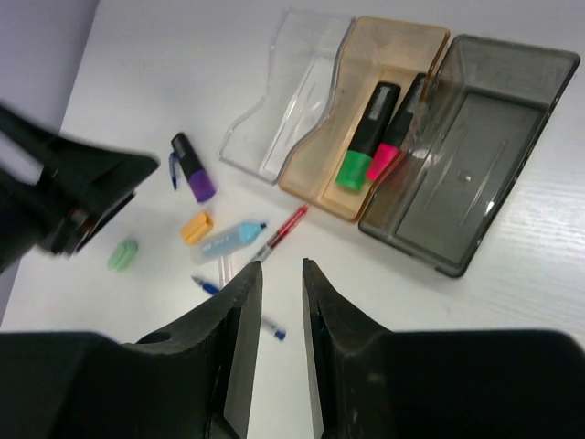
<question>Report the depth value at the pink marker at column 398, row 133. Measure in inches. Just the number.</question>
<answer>12.3</answer>
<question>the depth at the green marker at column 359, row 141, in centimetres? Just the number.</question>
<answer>33.0</answer>
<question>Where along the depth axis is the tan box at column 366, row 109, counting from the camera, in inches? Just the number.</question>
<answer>13.2</answer>
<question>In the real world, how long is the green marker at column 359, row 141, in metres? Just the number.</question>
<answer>0.103</answer>
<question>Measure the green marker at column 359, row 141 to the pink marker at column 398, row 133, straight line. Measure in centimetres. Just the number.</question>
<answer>3.5</answer>
